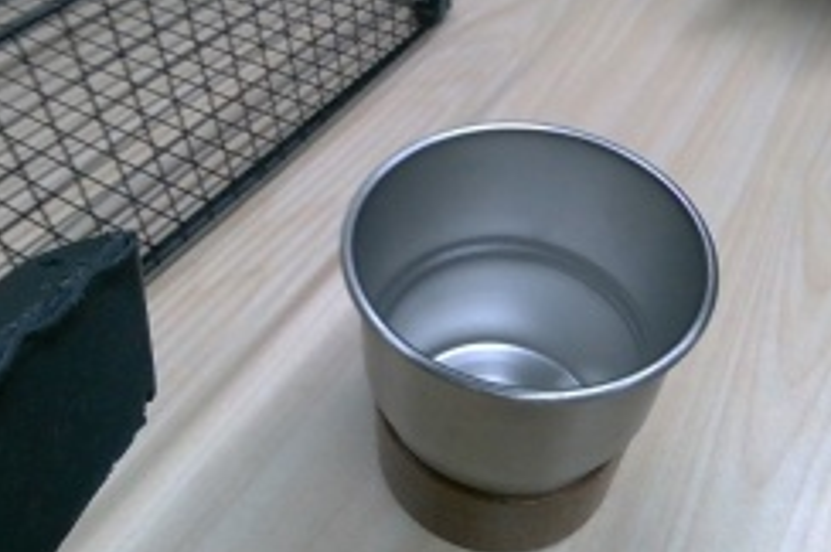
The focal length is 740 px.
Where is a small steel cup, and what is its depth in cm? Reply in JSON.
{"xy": [529, 253], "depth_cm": 21.1}
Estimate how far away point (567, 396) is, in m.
0.129
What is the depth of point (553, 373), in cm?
22.8
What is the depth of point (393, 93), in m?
0.336
